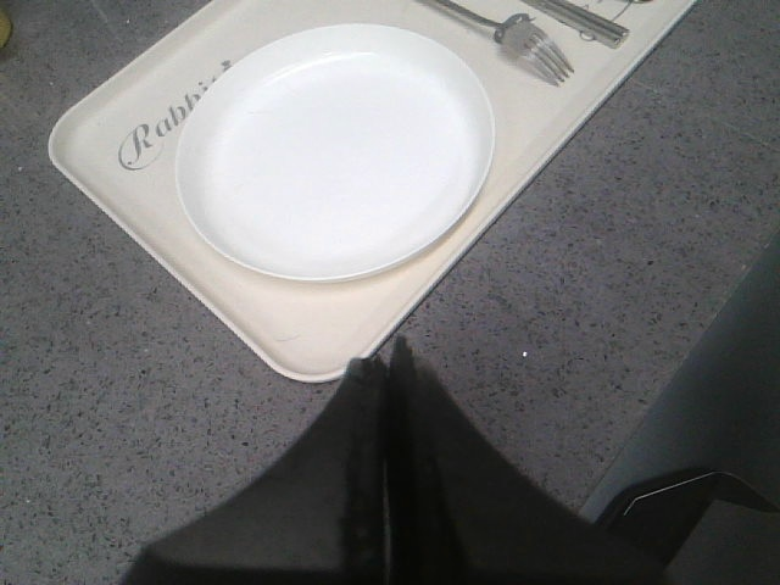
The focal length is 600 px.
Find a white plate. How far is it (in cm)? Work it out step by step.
Location: (336, 151)
Edges: (178, 152), (491, 152)
Span in the image = 491 − 178 = 313 px
Physical span ≈ 18.3 cm
Distance from the camera = focal length × physical span ÷ span in the image = 600 × 18.3 ÷ 313 = 35.1 cm
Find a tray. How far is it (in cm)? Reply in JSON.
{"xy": [112, 143], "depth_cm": 39.0}
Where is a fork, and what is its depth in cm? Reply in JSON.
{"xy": [518, 35], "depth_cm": 38.7}
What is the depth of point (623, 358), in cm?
28.6
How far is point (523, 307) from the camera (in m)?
0.304
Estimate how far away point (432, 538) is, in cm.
6.6
